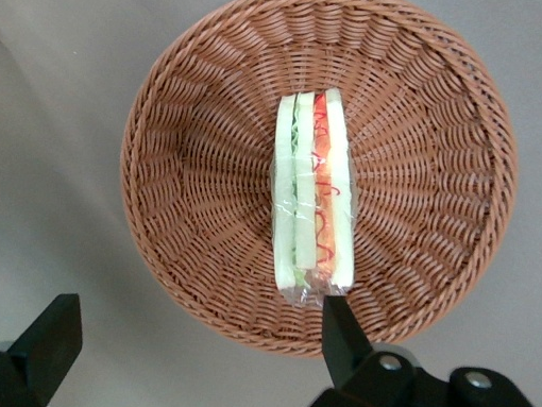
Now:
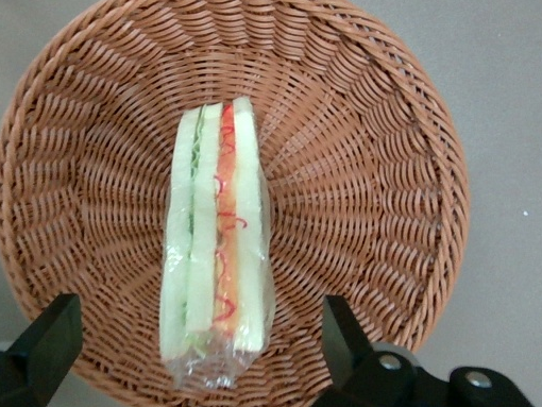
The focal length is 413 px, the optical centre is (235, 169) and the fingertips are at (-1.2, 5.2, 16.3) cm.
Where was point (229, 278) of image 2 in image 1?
[327, 232]
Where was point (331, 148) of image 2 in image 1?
[400, 134]
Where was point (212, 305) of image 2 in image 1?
[315, 251]
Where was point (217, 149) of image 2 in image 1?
[313, 131]
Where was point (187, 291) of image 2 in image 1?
[295, 239]
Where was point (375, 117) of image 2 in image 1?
[441, 111]
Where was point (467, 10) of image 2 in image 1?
[529, 23]
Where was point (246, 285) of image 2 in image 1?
[341, 237]
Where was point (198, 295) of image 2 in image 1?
[304, 243]
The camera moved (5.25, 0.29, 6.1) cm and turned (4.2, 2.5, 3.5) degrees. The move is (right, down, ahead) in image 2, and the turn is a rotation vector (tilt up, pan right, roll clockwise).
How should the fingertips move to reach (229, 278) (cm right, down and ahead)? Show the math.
Match in image 1: (327, 232)
Lens distortion: small
With the camera's turn undone = (327, 232) rotated by (-4.2, -2.5, -3.5) degrees = (314, 257)
Disparity in x = 314 − 229 = 85 px
Pixels from centre = 314 − 235 = 79 px
Depth = (focal length × move right − pixels from centre × move ahead) / disparity = (413 × 5.25 − 79 × 6.1) / 85 = (2168.25 − 481.9) / 85 = 1686.35 / 85 = 19.8 cm
Right of the camera = (x − centre x) × depth / focal length = (229 − 235) × 19.8 / 413 = -0.3 cm
Down from the camera = (y − centre y) × depth / focal length = (278 − 169) × 19.8 / 413 = 5.2 cm
Offset = (right, down, depth) − fingertips = (-0.3, 5.2, 19.8) − (-1.2, 5.2, 16.3) = (0.9, 0.0, 3.5) cm
Would the fingertips close on that exact spot? no
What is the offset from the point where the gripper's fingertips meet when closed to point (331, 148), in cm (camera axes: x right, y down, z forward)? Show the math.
Match in image 1: (400, 134)
Lens distortion: small
With the camera's turn undone = (400, 134) rotated by (-4.2, -2.5, -3.5) degrees = (377, 155)
Disparity in x = 377 − 331 = 46 px
Pixels from centre = 377 − 235 = 142 px
Depth = (focal length × move right − pixels from centre × move ahead) / disparity = (413 × 5.25 − 142 × 6.1) / 46 = (2168.25 − 866.2) / 46 = 1302.05 / 46 = 28.3 cm
Right of the camera = (x − centre x) × depth / focal length = (331 − 235) × 28.3 / 413 = 6.6 cm
Down from the camera = (y − centre y) × depth / focal length = (148 − 169) × 28.3 / 413 = -1.4 cm
Offset = (right, down, depth) − fingertips = (6.6, -1.4, 28.3) − (-1.2, 5.2, 16.3) = (7.8, -6.6, 12.0) cm
Would the fingertips close on that exact spot? no
